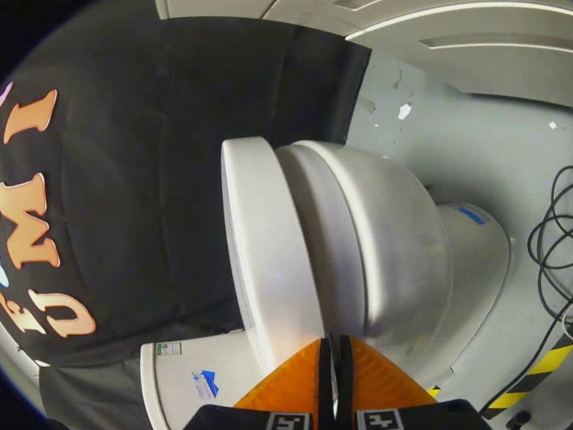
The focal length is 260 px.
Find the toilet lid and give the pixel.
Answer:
(263, 244)

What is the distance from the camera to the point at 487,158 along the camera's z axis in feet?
1.41

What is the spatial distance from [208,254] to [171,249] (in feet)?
0.61

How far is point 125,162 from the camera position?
0.85 meters

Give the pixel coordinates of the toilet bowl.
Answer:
[390, 244]

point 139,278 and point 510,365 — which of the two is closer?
point 510,365

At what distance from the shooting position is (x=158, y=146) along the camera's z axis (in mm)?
890

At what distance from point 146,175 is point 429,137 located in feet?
3.31

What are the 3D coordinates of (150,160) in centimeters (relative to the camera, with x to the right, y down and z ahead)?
(-55.4, -25.2, 89.6)

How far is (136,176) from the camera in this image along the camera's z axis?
0.89 metres

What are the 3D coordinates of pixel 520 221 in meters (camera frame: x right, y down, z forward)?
(0.454, 0.005, 0.348)

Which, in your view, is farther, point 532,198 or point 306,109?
point 306,109

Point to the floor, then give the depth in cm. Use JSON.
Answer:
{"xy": [501, 156], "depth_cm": 39.0}

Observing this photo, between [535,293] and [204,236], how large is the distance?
1.19m

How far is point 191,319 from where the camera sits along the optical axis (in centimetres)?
123.4

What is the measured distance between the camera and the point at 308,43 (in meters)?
0.94

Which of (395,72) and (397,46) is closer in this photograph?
(397,46)

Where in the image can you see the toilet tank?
[188,387]

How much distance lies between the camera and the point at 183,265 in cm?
111.8

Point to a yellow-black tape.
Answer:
[558, 356]

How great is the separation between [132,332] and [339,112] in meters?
1.72

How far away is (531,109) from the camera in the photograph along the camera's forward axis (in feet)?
0.96
